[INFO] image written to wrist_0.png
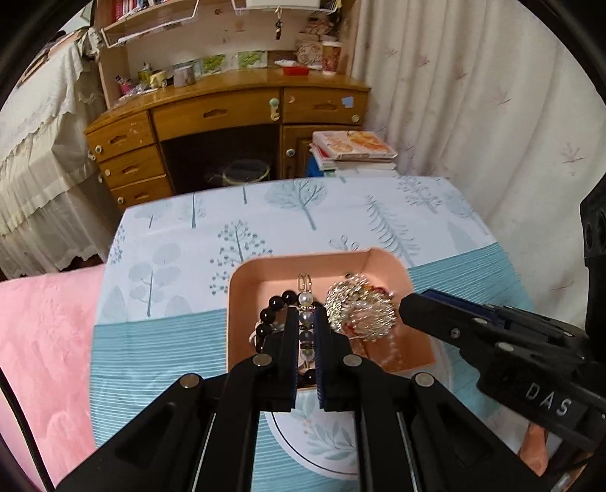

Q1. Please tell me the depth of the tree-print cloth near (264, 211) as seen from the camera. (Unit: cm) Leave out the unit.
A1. 33.2

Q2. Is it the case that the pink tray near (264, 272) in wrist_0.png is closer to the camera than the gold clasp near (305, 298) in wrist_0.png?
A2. no

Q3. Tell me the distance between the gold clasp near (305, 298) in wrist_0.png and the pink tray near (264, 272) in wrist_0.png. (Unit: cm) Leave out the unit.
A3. 11.0

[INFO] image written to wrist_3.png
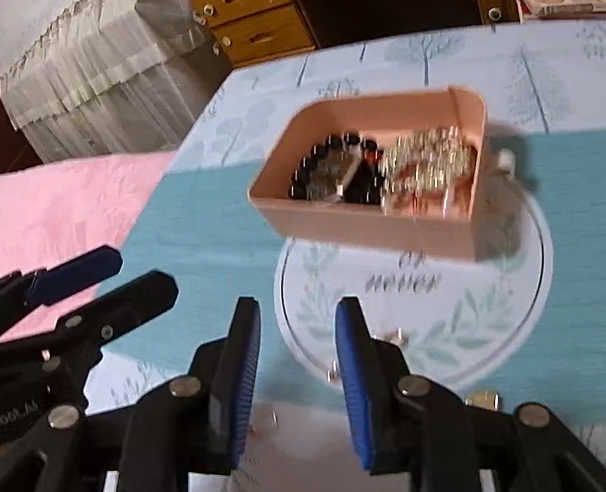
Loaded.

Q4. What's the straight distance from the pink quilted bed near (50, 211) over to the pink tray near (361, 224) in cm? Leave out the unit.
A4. 91.5

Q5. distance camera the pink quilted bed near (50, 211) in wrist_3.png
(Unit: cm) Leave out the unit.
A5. 88.4

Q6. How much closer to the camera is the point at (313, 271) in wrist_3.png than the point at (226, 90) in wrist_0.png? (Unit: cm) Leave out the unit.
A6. 32.7

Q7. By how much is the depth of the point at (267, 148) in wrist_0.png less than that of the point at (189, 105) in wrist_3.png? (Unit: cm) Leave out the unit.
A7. 30.1

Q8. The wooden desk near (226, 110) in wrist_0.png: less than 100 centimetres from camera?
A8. yes

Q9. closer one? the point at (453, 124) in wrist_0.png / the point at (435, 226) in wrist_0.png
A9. point at (435, 226) in wrist_0.png

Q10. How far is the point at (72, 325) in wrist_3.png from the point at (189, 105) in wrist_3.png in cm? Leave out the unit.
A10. 135.9

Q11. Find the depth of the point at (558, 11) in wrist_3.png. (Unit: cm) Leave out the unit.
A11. 53.3

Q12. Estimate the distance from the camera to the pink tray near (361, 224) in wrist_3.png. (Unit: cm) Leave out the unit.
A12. 27.5

